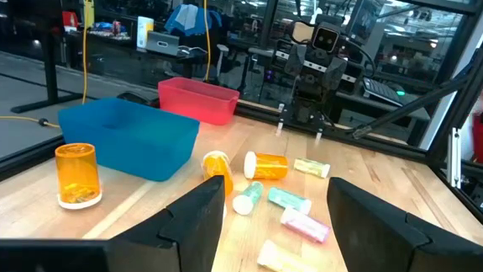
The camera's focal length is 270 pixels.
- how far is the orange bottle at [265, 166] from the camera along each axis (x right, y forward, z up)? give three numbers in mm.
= (22, 460, -40)
